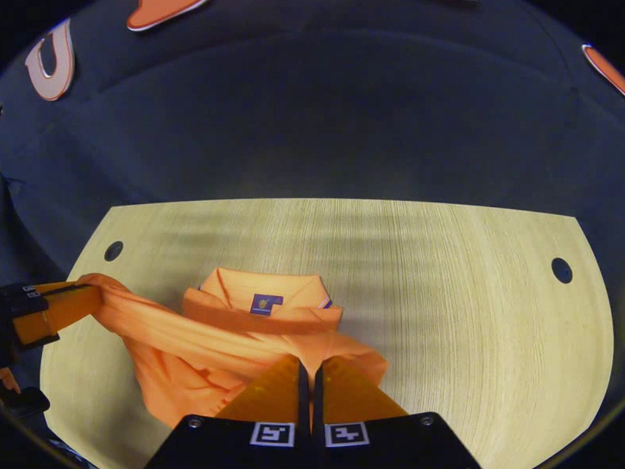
what is distance of the spot at column 383, row 429 to the camera
Give it in cm. -> 5.6
What's the depth to the pale wooden worktop at pixel column 472, row 312 (cm)? -> 26.5
So which is further, the spot at column 453, row 269 or the spot at column 212, row 177? -> spot at column 212, row 177
I want the one farther from the camera, the spot at column 429, row 198 or the spot at column 455, row 271. -> spot at column 429, row 198
Which has more distance from the camera: the spot at column 333, row 58 or the spot at column 498, row 302? -> spot at column 498, row 302
Any idea how far the pale wooden worktop at pixel column 472, row 312 is from the spot at column 455, row 271 (cm)? -> 7.1
